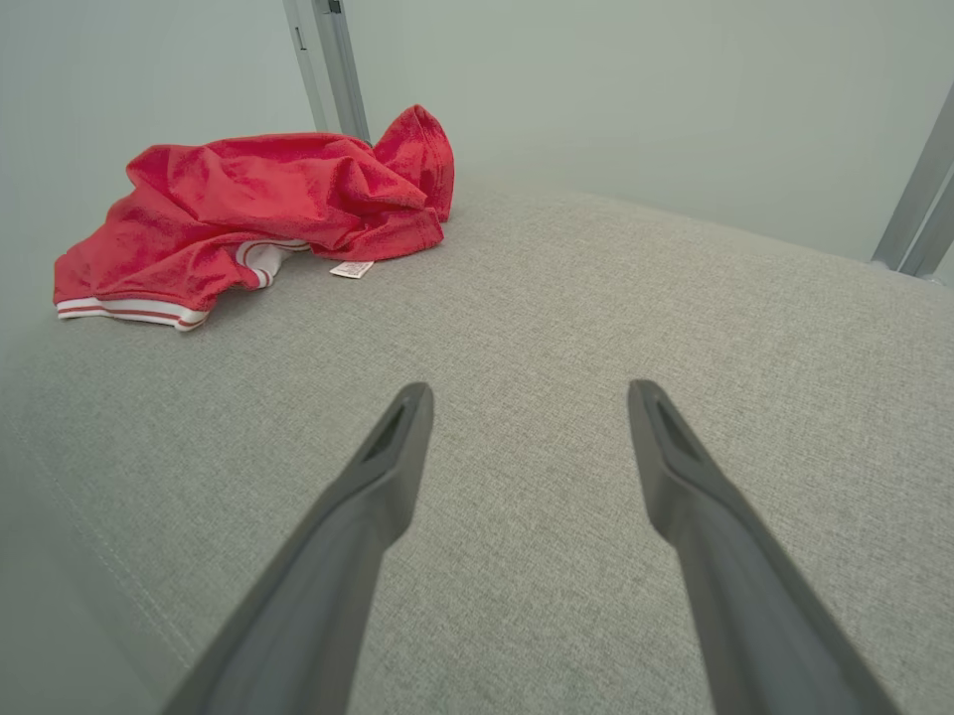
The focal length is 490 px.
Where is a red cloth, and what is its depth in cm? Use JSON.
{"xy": [236, 202], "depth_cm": 35.8}
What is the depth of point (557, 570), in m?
0.209
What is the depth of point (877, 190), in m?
0.601
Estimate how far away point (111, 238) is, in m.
0.360
